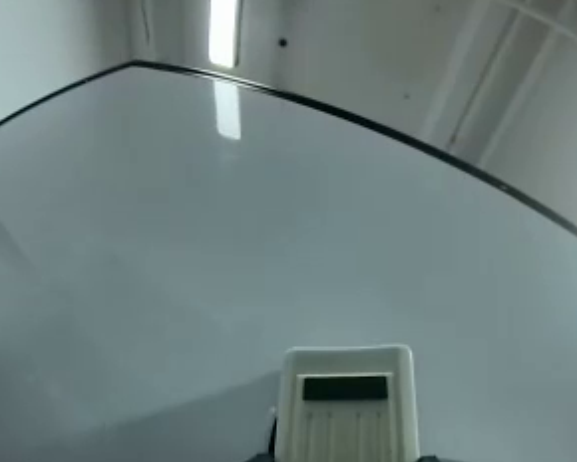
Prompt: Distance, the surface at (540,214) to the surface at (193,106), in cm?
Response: 40

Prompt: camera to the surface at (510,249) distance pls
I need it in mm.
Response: 204

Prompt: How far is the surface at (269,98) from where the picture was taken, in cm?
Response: 37

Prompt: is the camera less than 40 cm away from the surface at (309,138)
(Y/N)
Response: Y

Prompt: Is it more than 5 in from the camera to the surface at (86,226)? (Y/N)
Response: Y

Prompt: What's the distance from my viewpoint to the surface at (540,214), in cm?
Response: 25

